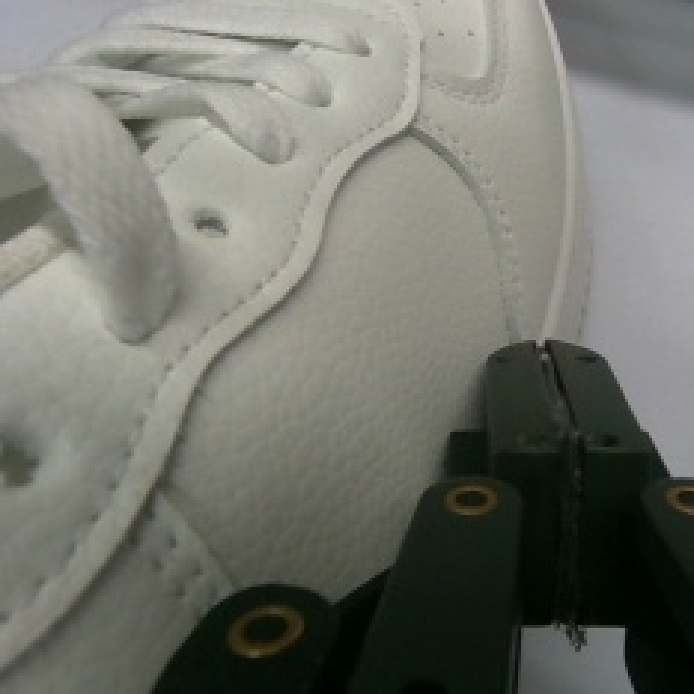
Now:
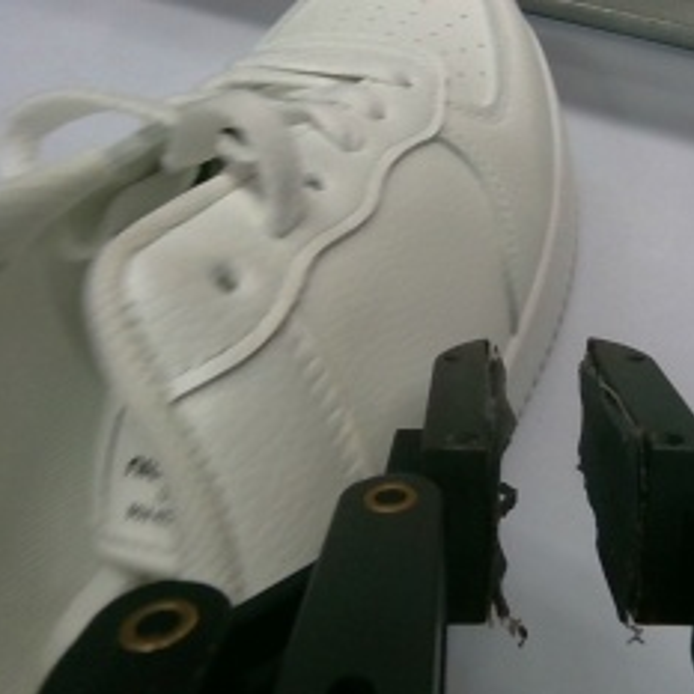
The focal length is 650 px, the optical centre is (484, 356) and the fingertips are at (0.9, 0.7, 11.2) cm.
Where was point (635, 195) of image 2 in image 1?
[662, 185]
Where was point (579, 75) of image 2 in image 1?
[585, 31]
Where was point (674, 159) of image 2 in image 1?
out of view
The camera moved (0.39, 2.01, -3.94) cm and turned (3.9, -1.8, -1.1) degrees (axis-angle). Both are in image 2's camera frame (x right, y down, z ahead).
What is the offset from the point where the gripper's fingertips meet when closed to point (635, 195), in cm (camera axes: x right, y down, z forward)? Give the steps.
In image 1: (662, 185)
Lens distortion: small
Without the rotation = (662, 185) rotated by (-3.9, 1.8, 1.1) degrees = (684, 234)
Disparity in x = 684 - 635 = 49 px
Pixels from centre = 684 - 484 = 200 px
Depth = (focal length * move right - pixels from centre * move ahead) / disparity = (650 * 0.39 - 200 * (-3.94)) / 49 = (253.5 - (-788)) / 49 = 1041.5 / 49 = 21.3 cm
Right of the camera = (x - centre x) * depth / focal length = (635 - 484) * 21.3 / 650 = 4.9 cm
Down from the camera = (y - centre y) * depth / focal length = (195 - 356) * 21.3 / 650 = -5.3 cm
Offset = (right, down, depth) - fingertips = (4.9, -5.3, 21.3) - (0.9, 0.7, 11.2) = (4.0, -6.0, 10.1) cm
Between the fingers? no
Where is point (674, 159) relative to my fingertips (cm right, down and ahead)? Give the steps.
In image 1: out of view, so can't triangulate
Estimated depth ~ 21.6 cm
Right of the camera = (x - centre x) * depth / focal length = (674 - 484) * 21.6 / 650 = 6.3 cm
Down from the camera = (y - centre y) * depth / focal length = (159 - 356) * 21.6 / 650 = -6.5 cm
Offset = (right, down, depth) - fingertips = (6.3, -6.5, 21.6) - (0.9, 0.7, 11.2) = (5.4, -7.2, 10.4) cm
Between the fingers? no
